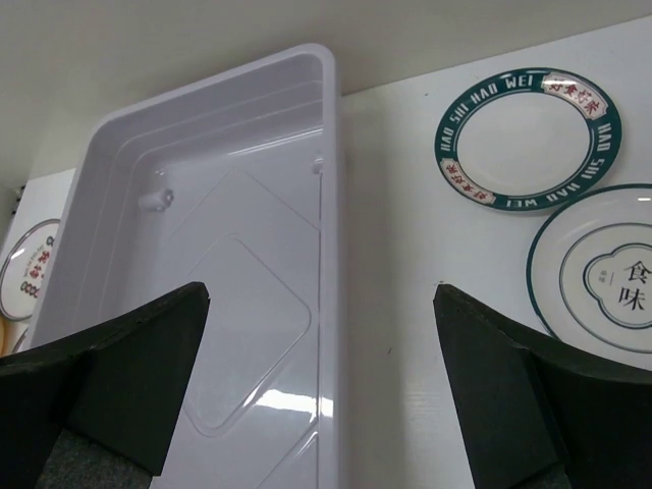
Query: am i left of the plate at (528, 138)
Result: yep
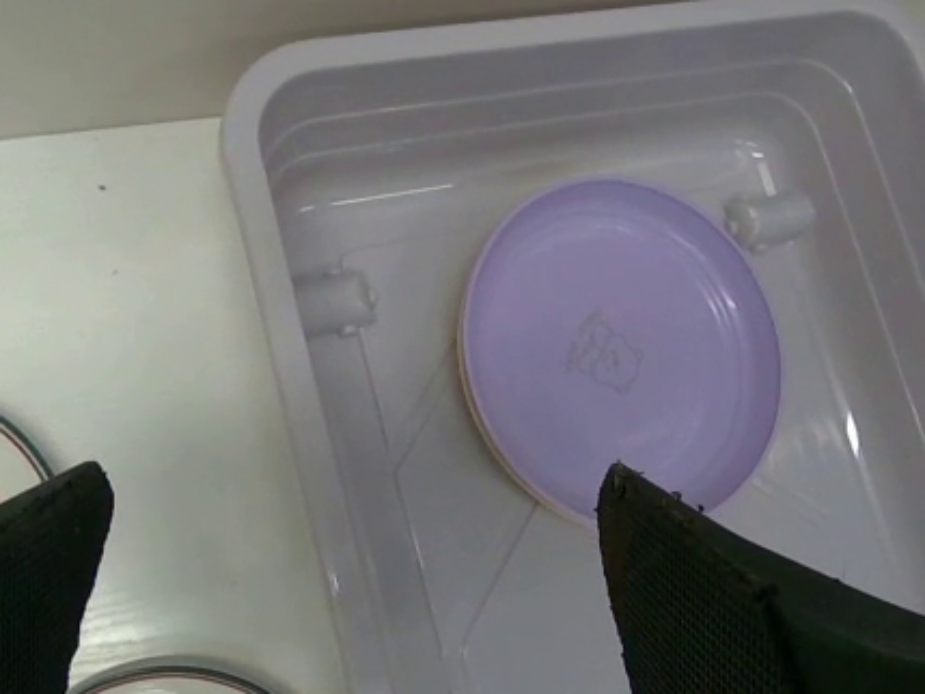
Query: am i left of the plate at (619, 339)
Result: yep
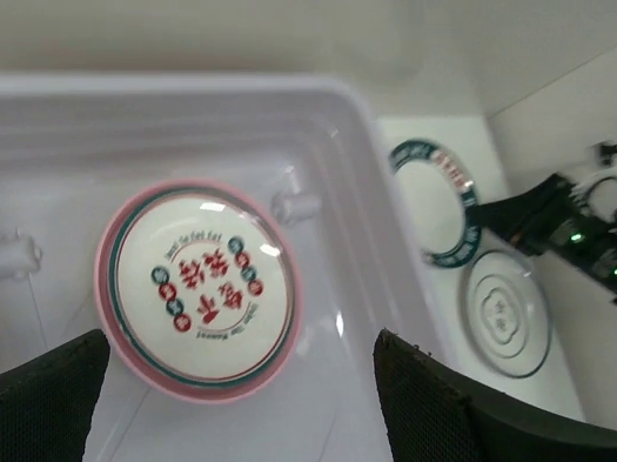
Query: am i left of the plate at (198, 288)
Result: nope
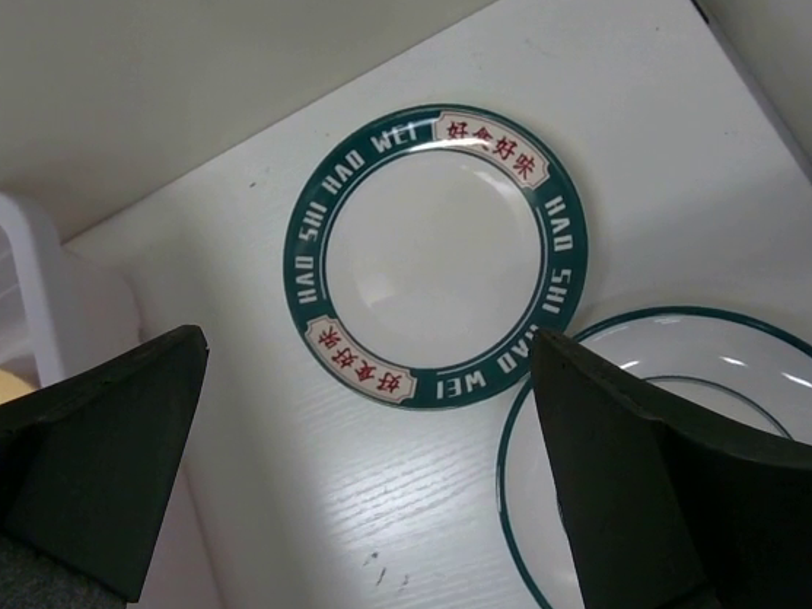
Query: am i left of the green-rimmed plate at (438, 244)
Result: yep
